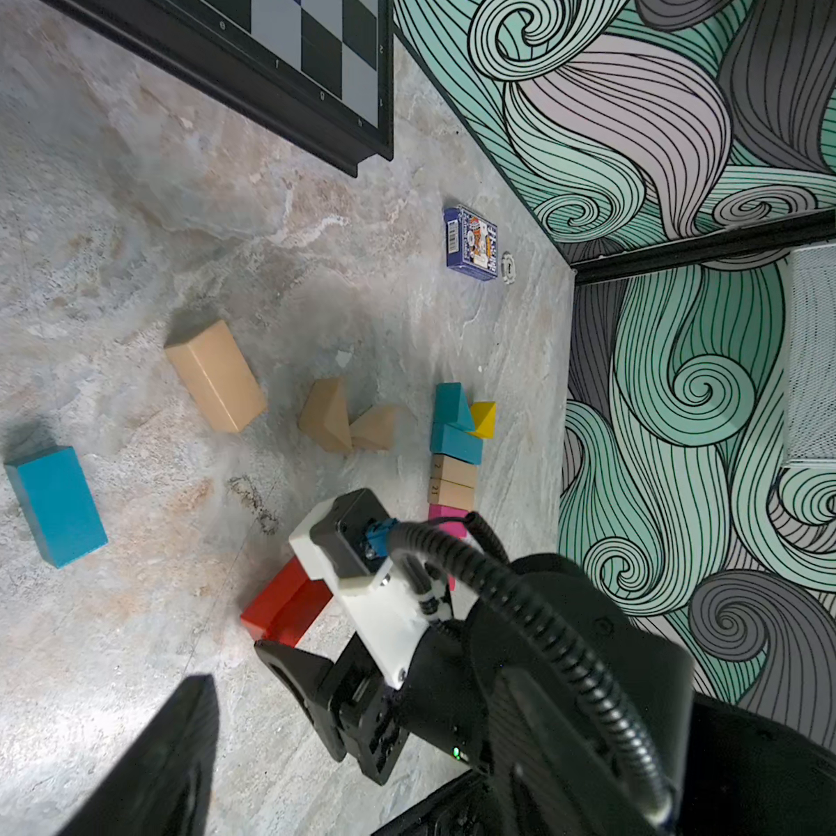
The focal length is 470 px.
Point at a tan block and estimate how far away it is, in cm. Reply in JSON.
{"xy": [219, 381], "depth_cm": 27.9}
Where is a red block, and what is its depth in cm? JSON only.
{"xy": [288, 605], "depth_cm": 31.9}
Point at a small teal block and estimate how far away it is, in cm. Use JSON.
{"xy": [47, 477], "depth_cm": 21.9}
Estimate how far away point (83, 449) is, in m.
0.252
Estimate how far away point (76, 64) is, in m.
0.249
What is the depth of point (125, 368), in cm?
26.8
